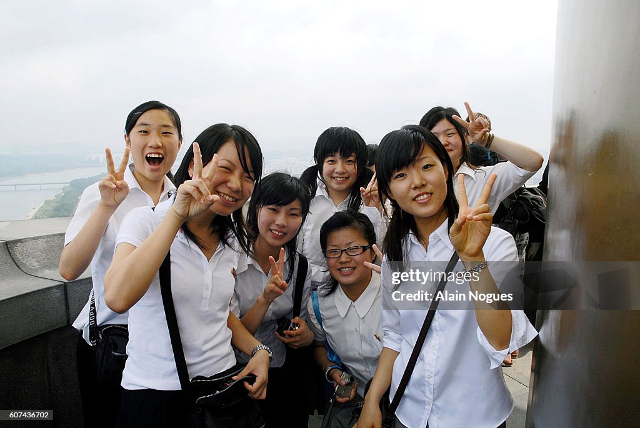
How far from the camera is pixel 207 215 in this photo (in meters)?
1.88

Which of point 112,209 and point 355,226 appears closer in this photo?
point 112,209

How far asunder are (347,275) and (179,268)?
961 millimetres

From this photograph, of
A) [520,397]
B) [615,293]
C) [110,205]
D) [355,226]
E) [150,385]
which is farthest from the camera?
[520,397]

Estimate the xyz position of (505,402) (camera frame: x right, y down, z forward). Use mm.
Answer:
(656, 668, 1625)

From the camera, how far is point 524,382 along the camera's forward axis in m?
3.85

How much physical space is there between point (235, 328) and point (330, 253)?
66cm

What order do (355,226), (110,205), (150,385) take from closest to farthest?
(150,385), (110,205), (355,226)

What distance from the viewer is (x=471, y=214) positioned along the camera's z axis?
54.7 inches

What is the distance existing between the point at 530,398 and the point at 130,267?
1854 millimetres

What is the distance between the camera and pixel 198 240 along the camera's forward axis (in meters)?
1.83

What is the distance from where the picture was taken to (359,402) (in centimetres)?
220

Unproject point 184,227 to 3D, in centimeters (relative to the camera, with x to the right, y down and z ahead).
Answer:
(-54, 5, 182)

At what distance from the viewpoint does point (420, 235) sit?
72.0 inches

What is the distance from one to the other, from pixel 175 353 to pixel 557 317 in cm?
141

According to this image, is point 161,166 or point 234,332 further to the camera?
point 161,166

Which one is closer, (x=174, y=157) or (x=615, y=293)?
(x=615, y=293)

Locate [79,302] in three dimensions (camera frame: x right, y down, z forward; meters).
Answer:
(-1.51, 0.55, 2.89)

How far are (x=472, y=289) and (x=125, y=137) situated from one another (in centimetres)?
201

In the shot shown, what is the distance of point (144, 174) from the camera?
8.12 feet

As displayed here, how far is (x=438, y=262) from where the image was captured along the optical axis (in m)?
1.71

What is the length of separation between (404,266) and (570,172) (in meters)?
0.71

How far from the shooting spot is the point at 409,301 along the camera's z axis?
1.74 meters
